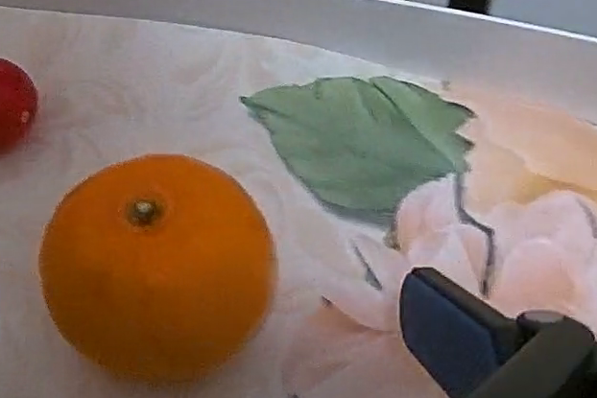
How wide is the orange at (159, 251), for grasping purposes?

approximately 5.6 centimetres

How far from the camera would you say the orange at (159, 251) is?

approximately 15.6 centimetres

